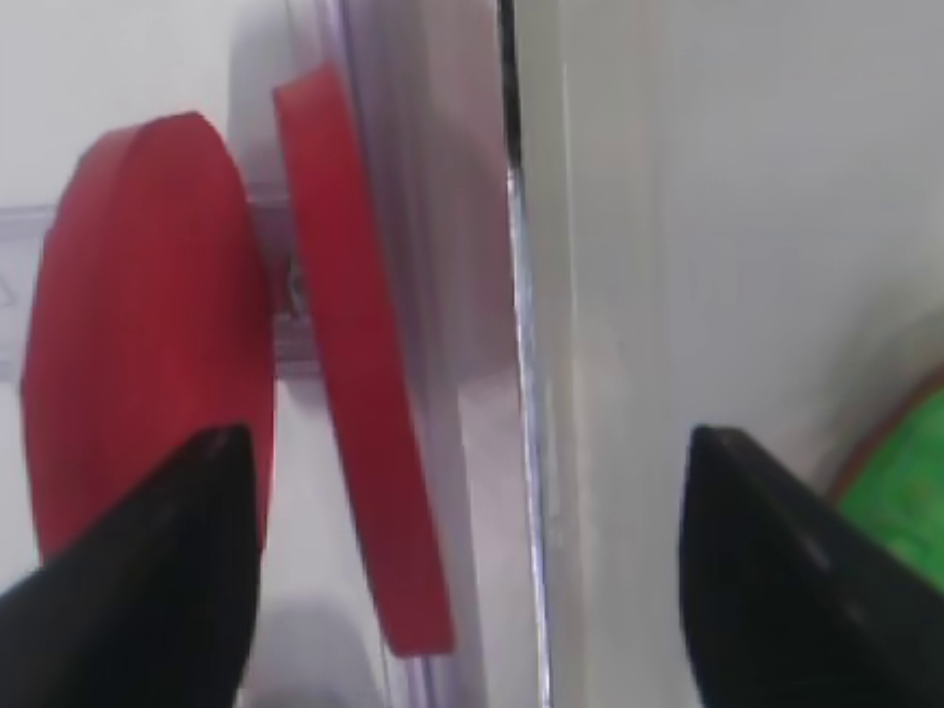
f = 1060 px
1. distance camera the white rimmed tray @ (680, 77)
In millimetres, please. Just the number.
181
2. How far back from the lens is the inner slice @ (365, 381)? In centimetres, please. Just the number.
11.2
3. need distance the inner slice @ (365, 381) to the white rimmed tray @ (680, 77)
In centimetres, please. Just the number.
9.3
